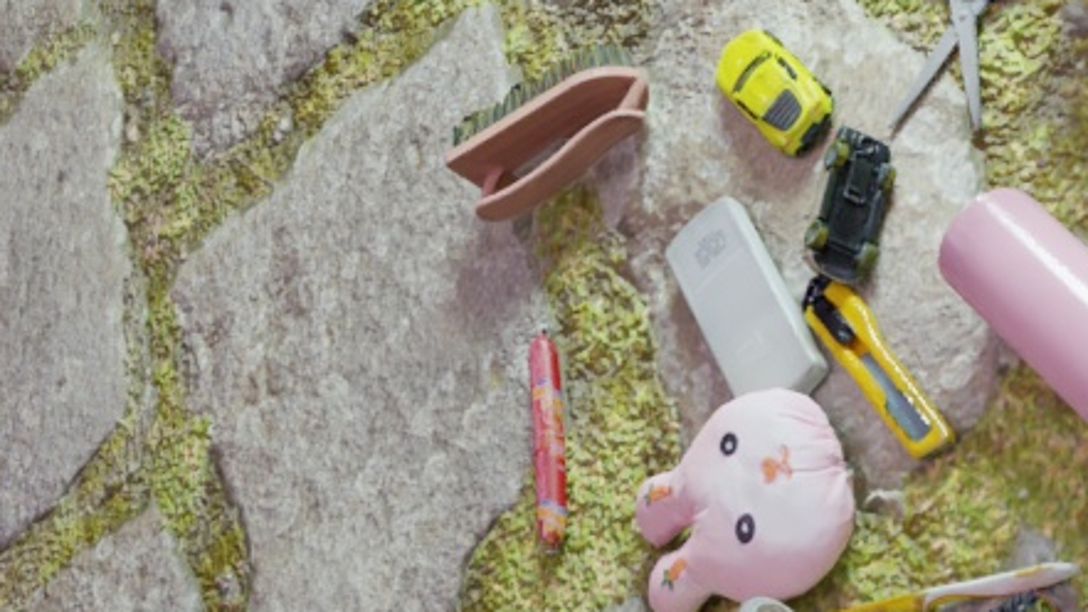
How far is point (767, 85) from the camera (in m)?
1.358
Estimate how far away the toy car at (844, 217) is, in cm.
129.8
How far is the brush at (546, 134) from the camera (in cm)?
145.5
